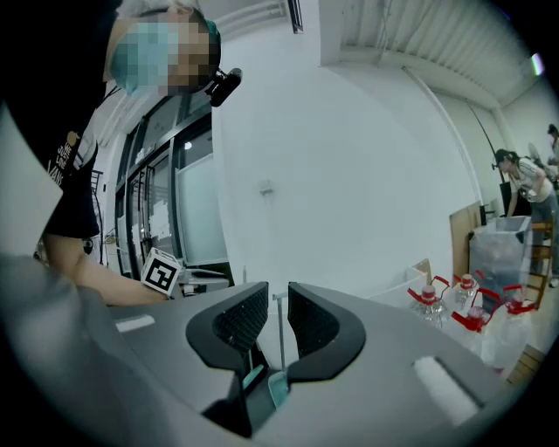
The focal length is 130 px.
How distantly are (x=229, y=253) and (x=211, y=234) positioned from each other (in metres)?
0.582

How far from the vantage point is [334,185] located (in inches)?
30.28

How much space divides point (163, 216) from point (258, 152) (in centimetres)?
160.8

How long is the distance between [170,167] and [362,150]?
219.6 cm

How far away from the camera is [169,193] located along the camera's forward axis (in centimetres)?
142.2

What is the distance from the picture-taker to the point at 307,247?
2.579ft

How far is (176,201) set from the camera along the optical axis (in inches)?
56.91

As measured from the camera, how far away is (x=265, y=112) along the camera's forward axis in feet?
2.920

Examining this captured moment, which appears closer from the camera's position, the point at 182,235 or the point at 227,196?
the point at 227,196

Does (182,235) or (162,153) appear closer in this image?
(182,235)

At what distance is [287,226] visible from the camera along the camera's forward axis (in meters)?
0.820

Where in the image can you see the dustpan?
[276,389]

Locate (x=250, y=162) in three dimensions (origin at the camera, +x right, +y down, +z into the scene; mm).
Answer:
(-209, -403, 896)

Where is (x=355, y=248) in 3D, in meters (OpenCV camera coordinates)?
(0.460, 0.182, 0.724)

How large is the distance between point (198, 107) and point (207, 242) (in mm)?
2207

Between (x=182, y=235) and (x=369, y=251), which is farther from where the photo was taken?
(x=182, y=235)

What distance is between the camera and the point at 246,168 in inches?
35.39

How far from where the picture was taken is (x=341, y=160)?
76.5 centimetres
